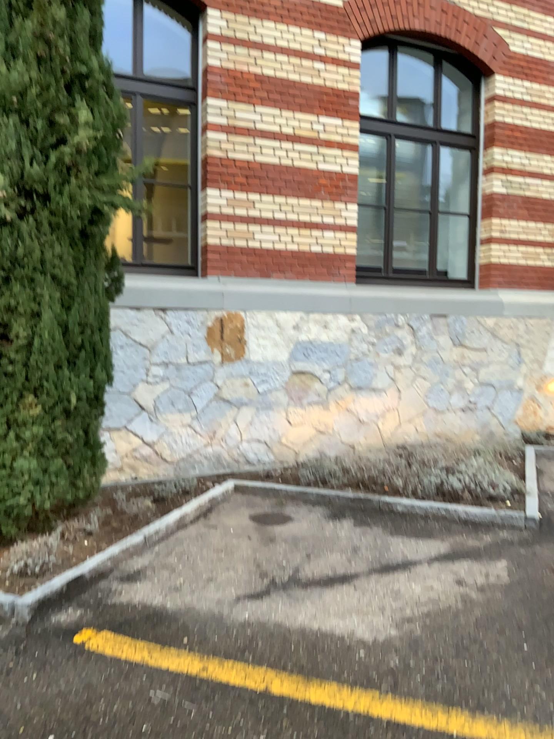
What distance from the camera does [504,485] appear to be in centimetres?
474

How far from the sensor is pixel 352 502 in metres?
4.81

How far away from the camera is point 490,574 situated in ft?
11.6

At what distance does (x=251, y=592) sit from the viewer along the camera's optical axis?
333 cm

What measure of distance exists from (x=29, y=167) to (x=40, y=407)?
1.29 meters

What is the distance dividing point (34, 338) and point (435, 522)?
2.94 m

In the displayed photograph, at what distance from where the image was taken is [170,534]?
412cm

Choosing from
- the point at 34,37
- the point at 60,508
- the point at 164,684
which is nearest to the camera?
the point at 164,684

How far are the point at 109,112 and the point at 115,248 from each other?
769 millimetres

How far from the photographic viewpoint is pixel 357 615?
121 inches

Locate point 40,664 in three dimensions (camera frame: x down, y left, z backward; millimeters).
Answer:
(1289, 1003, -2621)

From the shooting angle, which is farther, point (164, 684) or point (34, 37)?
point (34, 37)

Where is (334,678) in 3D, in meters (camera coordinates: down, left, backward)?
(1.31, -0.24, -2.54)

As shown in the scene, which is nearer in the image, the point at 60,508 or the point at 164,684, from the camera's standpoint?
the point at 164,684

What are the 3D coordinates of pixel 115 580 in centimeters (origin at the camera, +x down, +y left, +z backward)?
(121, 89, -340)

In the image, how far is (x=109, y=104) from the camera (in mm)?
3572

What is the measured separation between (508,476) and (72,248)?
11.8 ft

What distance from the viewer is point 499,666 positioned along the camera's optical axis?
103 inches

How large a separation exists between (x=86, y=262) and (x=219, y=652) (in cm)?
218

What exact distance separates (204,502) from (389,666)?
2.34m

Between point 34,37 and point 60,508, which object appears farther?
point 60,508

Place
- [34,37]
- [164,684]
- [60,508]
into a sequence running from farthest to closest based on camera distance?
[60,508] > [34,37] > [164,684]

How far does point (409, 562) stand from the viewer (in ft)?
12.2
